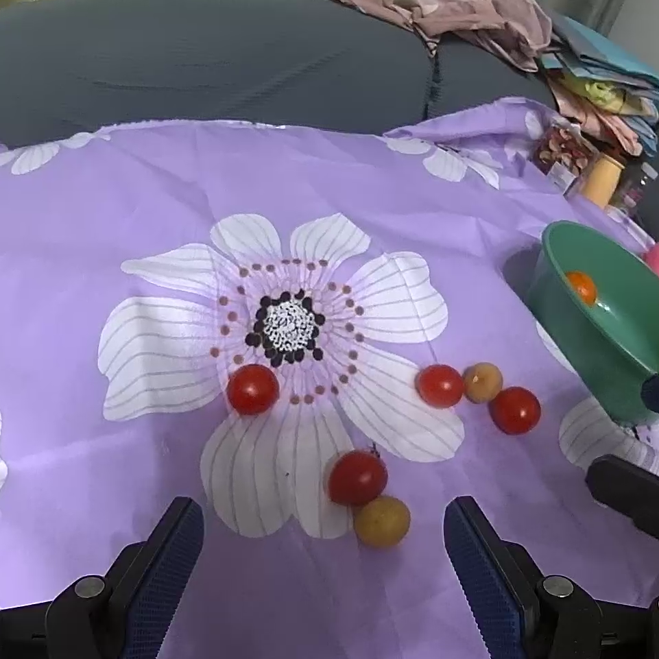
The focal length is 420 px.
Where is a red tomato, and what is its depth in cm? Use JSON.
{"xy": [252, 387], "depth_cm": 21.8}
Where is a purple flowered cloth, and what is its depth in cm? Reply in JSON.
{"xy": [42, 328], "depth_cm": 21.9}
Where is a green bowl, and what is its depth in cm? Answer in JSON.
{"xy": [636, 334], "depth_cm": 35.9}
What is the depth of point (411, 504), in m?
0.22
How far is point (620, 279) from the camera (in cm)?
35.5
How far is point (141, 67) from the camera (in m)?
0.39
